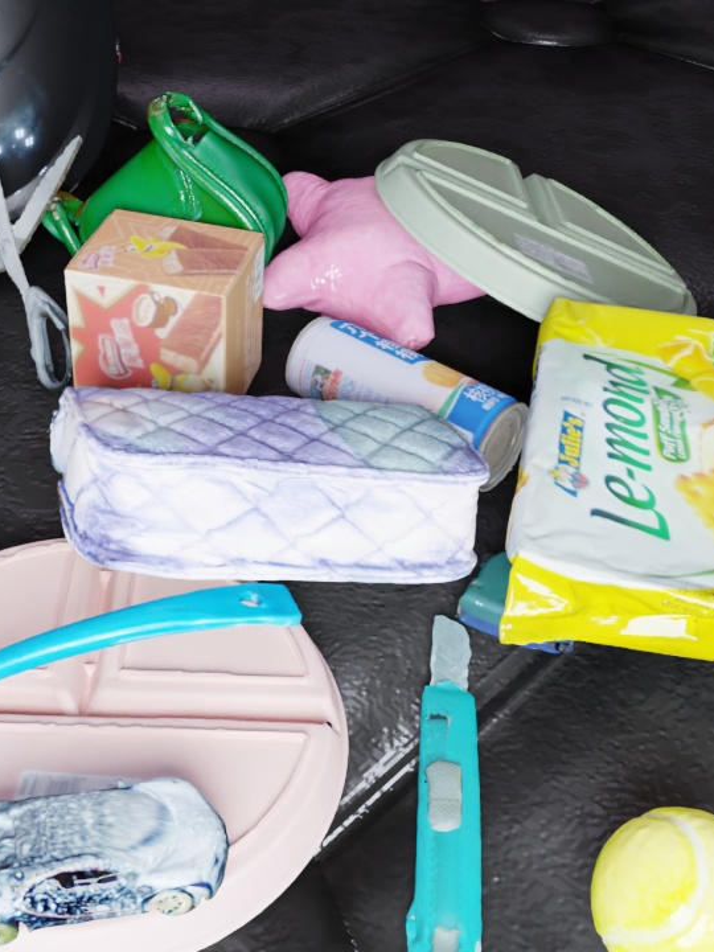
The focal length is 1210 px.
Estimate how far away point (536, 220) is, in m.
0.76
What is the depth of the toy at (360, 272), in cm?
78.8
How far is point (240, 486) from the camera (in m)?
0.54
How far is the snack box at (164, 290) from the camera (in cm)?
70.4
